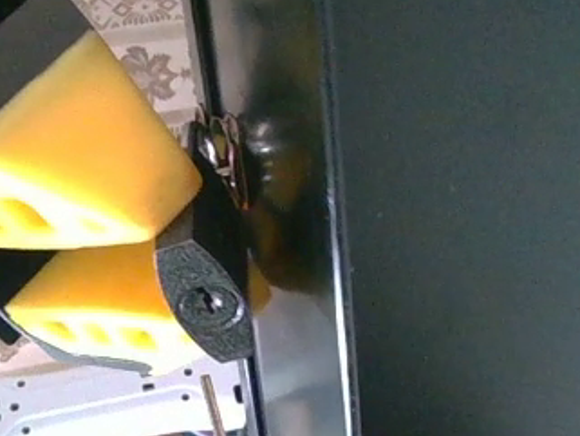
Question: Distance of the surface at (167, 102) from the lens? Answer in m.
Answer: around 0.762 m

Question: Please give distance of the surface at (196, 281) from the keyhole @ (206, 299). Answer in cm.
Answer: around 0.5 cm

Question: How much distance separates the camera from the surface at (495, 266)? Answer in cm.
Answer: around 11.7 cm

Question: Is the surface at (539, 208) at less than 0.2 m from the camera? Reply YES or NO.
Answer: YES

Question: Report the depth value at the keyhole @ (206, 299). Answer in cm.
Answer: around 12.1 cm

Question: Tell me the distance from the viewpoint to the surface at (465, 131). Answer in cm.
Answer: around 10.7 cm

